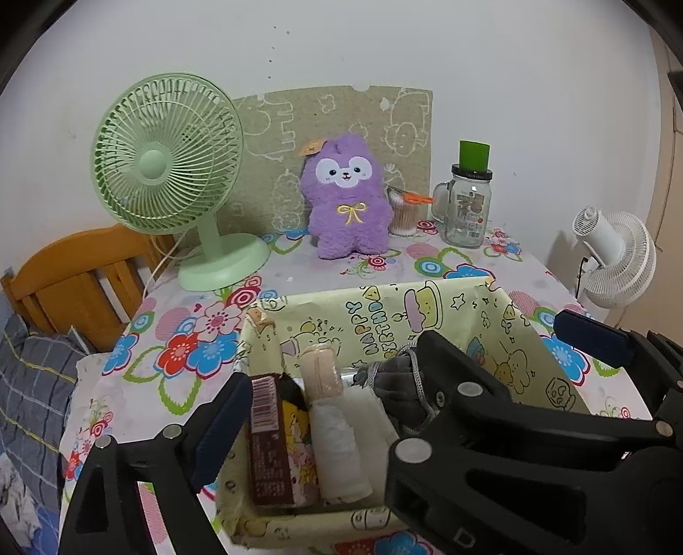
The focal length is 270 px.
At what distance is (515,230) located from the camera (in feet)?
1.965

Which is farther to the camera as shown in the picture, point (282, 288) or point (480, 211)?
point (480, 211)

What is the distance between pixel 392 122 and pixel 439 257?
0.896ft

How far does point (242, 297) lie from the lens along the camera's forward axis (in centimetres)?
36.7

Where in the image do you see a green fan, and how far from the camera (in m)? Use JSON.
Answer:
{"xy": [169, 168], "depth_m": 0.250}

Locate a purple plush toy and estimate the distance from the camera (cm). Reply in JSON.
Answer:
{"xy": [347, 199], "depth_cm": 40.7}

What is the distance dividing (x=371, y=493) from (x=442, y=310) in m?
0.147

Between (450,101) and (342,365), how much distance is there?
0.524m

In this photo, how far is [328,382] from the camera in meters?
0.146

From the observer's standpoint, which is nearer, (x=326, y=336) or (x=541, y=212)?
(x=326, y=336)

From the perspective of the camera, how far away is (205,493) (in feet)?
0.480

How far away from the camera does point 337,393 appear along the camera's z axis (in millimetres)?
144

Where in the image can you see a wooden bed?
(76, 279)

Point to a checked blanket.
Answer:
[32, 382]

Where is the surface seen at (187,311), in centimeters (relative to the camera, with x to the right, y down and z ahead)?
(-22.2, 4.4, 34.6)

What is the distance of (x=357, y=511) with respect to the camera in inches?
3.05

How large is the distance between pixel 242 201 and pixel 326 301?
0.404 meters

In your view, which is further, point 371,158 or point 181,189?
point 371,158

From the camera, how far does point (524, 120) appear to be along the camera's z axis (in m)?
0.445

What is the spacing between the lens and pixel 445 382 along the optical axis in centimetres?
7.6

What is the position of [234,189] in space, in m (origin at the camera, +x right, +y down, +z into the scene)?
(-0.212, -0.176, 0.494)
